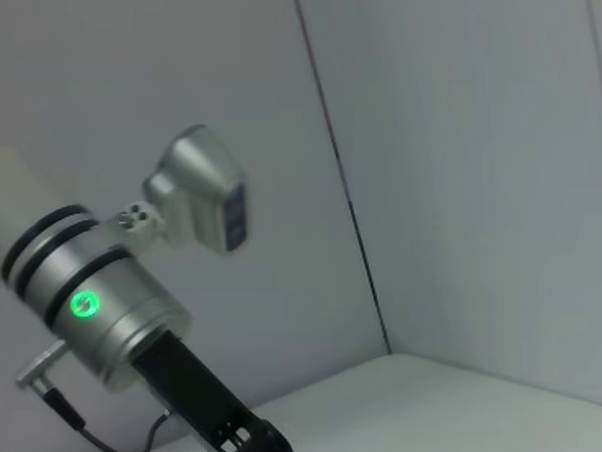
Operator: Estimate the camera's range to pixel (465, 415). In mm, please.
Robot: roughly 786 mm
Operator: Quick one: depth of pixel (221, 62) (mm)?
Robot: roughly 954 mm
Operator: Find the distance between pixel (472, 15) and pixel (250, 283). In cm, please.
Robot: roughly 36.5 cm
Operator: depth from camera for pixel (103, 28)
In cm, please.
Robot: roughly 90.8 cm
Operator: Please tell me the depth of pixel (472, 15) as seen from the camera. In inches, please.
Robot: roughly 28.6 in
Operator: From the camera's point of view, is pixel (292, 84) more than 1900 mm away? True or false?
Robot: false
